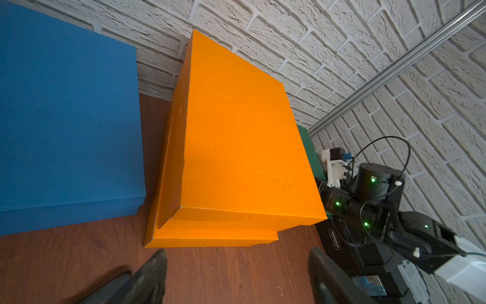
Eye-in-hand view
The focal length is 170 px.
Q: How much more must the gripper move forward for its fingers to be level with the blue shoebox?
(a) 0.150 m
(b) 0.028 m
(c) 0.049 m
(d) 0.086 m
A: a
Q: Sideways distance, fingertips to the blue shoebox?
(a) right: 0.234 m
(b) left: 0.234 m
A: b
